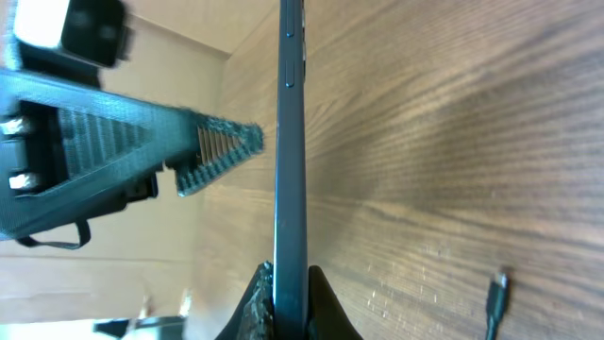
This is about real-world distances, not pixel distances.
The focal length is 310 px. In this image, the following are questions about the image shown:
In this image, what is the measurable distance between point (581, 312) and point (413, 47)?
23.2 cm

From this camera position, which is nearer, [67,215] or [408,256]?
[67,215]

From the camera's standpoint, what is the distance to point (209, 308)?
700mm

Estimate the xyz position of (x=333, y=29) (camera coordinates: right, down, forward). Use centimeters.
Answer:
(4.8, -19.0, 41.9)

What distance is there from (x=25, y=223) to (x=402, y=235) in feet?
0.812

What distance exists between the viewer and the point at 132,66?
84.0 cm

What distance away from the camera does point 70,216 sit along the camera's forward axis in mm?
119

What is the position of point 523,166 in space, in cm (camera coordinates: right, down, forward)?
(14.3, -0.1, 19.3)

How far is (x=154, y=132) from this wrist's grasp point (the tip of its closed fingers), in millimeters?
79

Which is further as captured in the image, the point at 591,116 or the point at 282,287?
the point at 591,116

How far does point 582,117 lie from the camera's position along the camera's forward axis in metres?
0.171

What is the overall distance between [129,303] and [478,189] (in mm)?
923

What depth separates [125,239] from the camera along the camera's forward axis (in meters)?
0.827

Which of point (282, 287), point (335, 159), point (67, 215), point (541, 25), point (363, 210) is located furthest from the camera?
point (335, 159)

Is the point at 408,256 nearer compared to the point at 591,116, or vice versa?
the point at 591,116

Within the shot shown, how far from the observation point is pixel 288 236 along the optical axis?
3.04 inches

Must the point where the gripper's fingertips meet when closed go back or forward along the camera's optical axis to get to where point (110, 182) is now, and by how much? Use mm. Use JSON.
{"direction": "forward", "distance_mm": 24}

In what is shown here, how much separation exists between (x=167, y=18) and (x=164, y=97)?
222 mm

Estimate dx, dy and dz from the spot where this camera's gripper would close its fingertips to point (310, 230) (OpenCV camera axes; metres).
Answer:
(0.014, 0.045, 0.295)

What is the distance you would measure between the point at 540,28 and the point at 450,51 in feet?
0.209

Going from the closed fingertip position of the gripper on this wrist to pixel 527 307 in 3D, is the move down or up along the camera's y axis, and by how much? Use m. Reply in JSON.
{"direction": "down", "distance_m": 0.047}

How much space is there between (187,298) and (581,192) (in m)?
0.948

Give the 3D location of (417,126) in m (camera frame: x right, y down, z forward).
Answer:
(0.105, -0.037, 0.270)

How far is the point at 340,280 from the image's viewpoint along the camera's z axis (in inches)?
12.83

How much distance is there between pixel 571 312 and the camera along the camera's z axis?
0.533 ft

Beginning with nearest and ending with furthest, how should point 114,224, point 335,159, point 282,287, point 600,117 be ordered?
point 282,287 < point 600,117 < point 335,159 < point 114,224

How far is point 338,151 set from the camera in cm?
36.5
